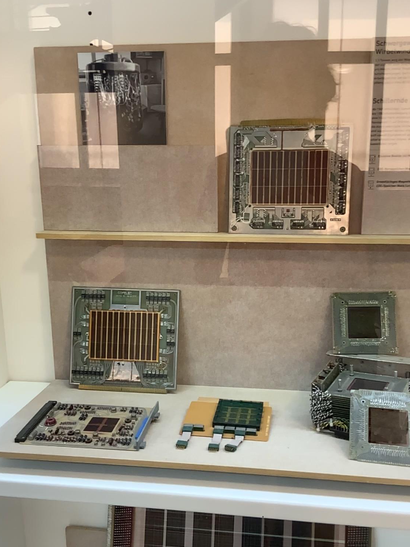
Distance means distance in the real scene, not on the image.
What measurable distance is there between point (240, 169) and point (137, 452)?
0.46 meters

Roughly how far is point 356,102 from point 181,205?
0.33 m

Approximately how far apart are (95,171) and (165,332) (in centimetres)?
30

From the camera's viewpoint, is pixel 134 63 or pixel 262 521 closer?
pixel 134 63

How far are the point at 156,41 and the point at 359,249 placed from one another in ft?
1.62

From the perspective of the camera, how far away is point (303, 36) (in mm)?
1007

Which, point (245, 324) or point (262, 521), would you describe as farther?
point (262, 521)

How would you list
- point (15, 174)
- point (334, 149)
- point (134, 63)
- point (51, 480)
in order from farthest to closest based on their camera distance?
point (15, 174) > point (134, 63) > point (334, 149) > point (51, 480)

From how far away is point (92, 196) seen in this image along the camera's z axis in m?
1.06

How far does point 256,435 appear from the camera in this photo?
2.80ft

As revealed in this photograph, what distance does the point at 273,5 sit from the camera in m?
0.97

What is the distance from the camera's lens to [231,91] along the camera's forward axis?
1.03 m

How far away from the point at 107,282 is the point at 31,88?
0.42m

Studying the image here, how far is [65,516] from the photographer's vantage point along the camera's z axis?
1250 millimetres

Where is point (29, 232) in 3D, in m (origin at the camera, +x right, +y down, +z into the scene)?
(-0.34, -0.08, 1.14)

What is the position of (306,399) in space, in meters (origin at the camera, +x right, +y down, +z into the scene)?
(0.17, 0.21, 1.00)

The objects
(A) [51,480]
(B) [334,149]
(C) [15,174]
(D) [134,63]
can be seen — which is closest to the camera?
(A) [51,480]

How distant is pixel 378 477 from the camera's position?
2.64 ft

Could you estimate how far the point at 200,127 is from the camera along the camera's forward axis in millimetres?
1033

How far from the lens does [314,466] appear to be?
0.81 metres

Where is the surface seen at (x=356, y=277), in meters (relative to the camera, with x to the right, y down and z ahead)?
(0.24, 0.01, 0.94)

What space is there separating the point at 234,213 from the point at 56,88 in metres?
0.40

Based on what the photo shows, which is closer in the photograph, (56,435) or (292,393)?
(56,435)
